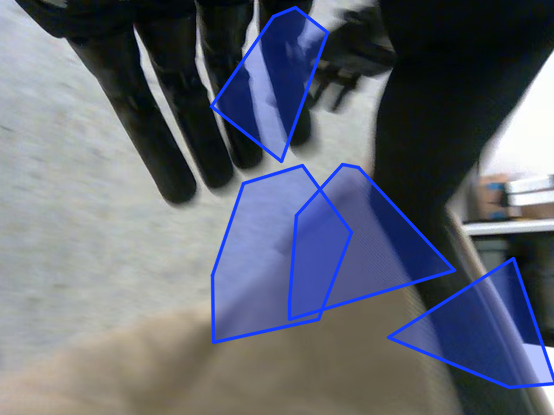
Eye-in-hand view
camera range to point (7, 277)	515 millimetres.
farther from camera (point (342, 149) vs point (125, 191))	Point (342, 149).
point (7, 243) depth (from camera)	519 millimetres.
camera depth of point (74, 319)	572 millimetres.
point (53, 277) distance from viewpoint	558 millimetres.
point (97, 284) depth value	605 millimetres.
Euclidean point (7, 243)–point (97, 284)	152 millimetres.
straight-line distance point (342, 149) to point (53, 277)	963 millimetres.
